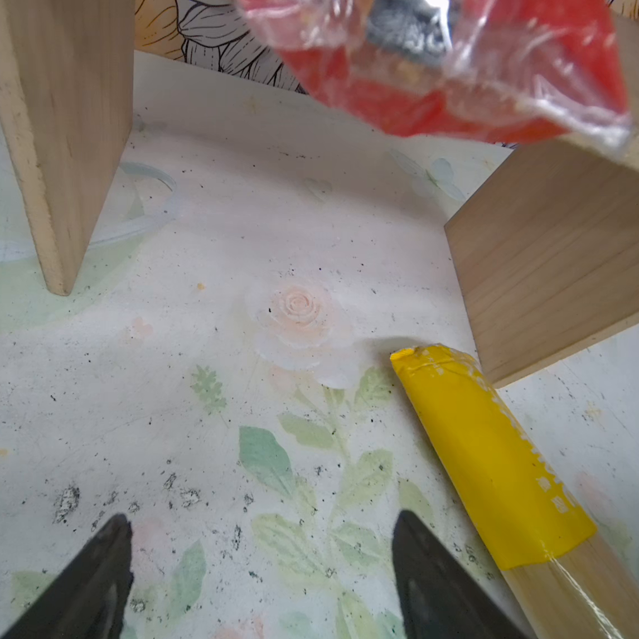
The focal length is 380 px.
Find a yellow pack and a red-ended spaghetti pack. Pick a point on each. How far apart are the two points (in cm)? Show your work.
Yellow pack: pixel (529, 519), depth ≈ 24.4 cm
Red-ended spaghetti pack: pixel (492, 71), depth ≈ 7.4 cm
Gap across the image ≈ 20.9 cm
Depth gap = 24.4 - 7.4 = 17.0 cm
Total distance = √(gap across the image² + depth gap²) = √(20.9² + 17.0²) = 26.9 cm
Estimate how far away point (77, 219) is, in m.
0.259
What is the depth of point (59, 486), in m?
0.218
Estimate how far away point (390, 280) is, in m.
0.387
